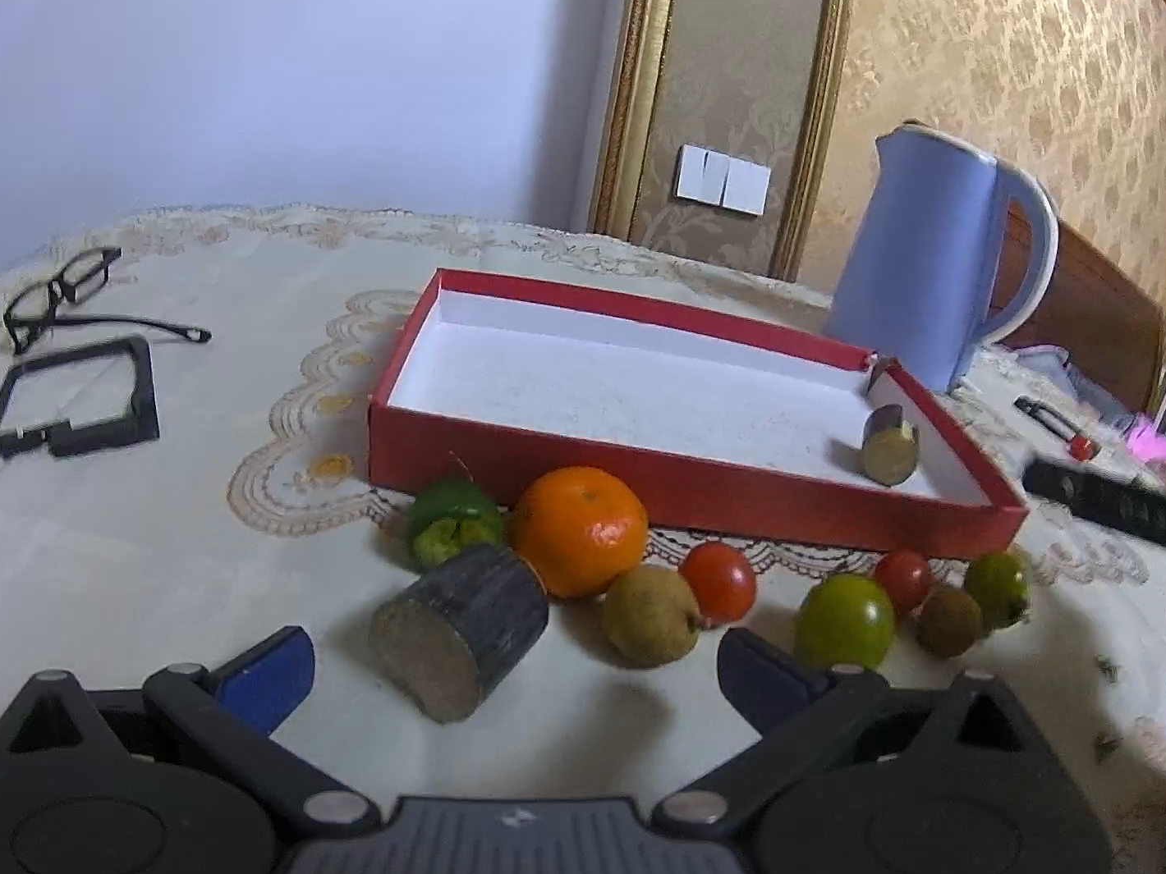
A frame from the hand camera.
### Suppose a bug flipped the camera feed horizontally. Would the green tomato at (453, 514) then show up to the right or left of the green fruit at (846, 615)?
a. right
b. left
a. right

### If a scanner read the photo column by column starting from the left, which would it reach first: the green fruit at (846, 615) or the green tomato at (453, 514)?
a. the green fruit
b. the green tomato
b. the green tomato

